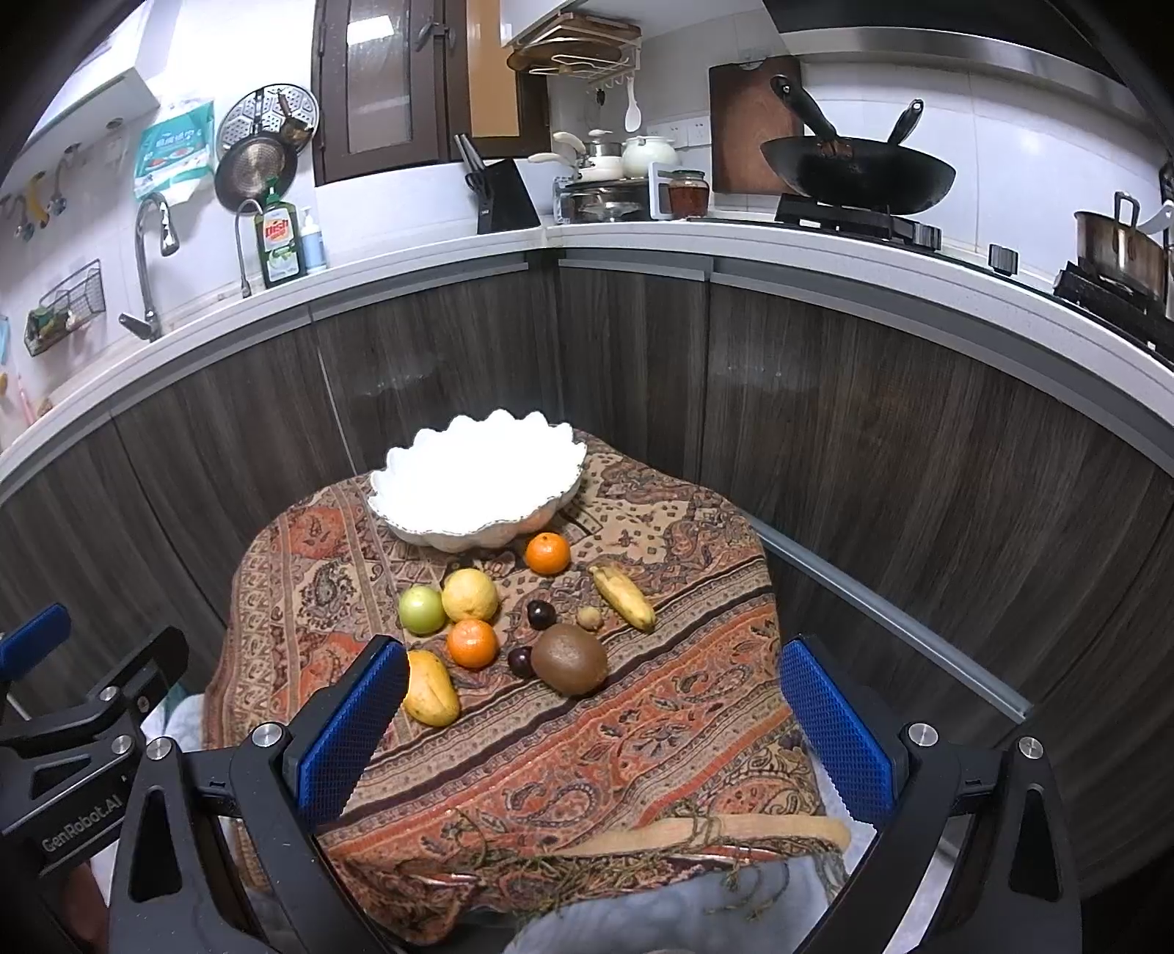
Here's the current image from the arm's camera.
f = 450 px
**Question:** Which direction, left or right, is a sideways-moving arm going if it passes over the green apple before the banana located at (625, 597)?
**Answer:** Right.

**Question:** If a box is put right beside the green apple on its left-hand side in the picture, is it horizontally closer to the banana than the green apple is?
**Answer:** No.

